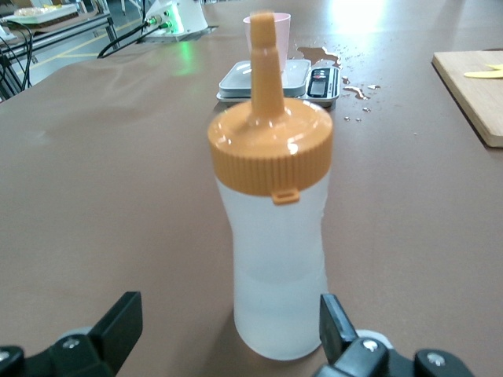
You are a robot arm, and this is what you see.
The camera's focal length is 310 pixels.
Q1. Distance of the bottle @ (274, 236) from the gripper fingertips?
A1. 2.1 inches

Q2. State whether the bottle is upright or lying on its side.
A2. Standing upright

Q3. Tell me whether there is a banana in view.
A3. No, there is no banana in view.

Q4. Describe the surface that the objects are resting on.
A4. The objects are on a smooth, brownish tabletop.

